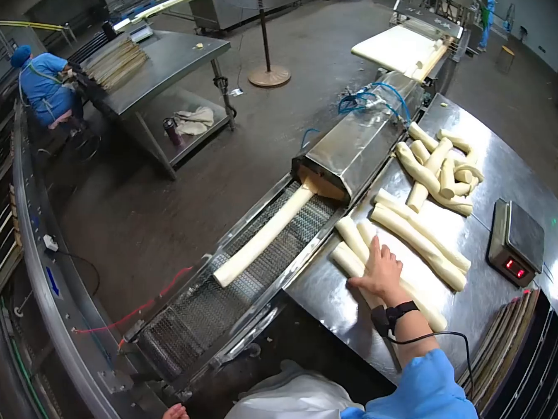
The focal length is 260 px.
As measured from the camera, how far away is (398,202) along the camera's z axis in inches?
28.35

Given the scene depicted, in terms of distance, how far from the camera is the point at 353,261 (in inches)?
24.40

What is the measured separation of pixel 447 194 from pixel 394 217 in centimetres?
22.0

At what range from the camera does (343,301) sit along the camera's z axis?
61.2 centimetres

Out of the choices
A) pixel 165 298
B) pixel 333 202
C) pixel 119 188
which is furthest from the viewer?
pixel 119 188

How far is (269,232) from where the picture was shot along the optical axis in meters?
0.696

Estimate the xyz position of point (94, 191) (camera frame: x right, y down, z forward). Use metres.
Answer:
(-1.573, -0.168, 1.771)

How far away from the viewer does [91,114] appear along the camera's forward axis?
179.2 centimetres

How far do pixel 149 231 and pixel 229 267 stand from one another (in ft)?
3.877

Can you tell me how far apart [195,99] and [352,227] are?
1.792m

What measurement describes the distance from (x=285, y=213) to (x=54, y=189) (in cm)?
244.4

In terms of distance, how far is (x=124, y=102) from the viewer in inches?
41.68

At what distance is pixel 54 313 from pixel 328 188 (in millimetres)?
964

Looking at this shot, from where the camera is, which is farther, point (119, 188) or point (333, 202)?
point (119, 188)

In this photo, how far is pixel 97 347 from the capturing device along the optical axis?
0.631m

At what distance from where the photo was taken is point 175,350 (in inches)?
22.13

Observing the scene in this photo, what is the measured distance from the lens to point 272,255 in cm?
68.3

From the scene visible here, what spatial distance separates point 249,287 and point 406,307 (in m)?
0.394

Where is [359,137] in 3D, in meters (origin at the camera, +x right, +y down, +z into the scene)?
(0.244, -0.213, 0.716)

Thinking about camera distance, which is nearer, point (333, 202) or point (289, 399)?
point (289, 399)

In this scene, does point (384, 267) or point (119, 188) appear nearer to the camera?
point (384, 267)

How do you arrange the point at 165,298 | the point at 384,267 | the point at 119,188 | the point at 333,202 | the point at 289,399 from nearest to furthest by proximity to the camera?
the point at 289,399, the point at 384,267, the point at 165,298, the point at 333,202, the point at 119,188

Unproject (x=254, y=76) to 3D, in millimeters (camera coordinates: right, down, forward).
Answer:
(-198, -1238, 2151)
